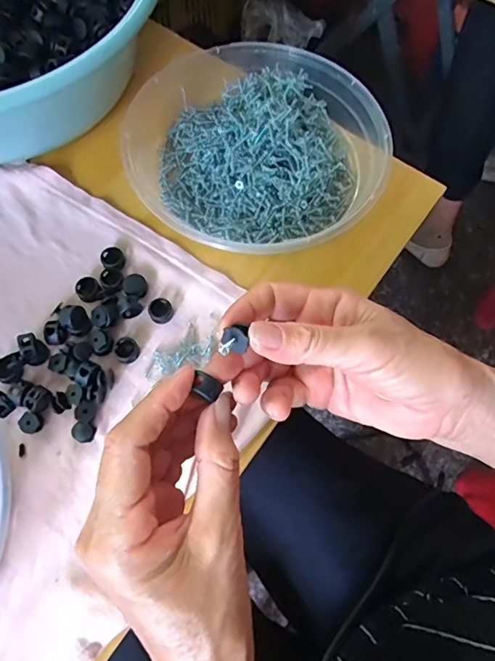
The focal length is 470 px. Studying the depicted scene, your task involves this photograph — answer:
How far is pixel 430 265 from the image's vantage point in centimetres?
96.6

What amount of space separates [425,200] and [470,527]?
291 mm

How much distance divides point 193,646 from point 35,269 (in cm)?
27.6

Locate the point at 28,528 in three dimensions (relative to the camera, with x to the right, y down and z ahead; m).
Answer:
(-0.135, 0.122, 0.292)

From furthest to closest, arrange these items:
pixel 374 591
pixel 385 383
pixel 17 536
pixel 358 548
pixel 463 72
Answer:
pixel 463 72 > pixel 358 548 > pixel 374 591 > pixel 17 536 > pixel 385 383

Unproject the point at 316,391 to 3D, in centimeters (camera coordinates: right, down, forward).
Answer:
(3.9, 3.4, 26.3)

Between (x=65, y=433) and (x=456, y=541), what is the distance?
0.330 m

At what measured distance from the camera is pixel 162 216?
0.335 m

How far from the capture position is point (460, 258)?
108.4 cm

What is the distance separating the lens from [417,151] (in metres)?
1.096

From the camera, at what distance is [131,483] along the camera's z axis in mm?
188

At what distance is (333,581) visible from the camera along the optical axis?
1.320 ft

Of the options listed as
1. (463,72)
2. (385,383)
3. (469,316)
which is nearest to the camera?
(385,383)

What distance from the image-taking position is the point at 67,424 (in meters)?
0.314

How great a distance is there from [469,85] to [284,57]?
1.612ft

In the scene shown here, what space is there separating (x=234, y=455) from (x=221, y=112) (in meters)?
0.305

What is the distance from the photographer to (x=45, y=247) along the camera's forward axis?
36.3 centimetres

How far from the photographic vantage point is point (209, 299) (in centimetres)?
34.9

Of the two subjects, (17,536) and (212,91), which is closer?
(17,536)

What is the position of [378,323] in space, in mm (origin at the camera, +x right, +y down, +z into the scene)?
(66, -3, 237)

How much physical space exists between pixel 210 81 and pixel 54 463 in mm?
335

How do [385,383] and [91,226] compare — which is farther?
[91,226]

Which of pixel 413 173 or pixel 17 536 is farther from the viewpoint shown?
pixel 413 173
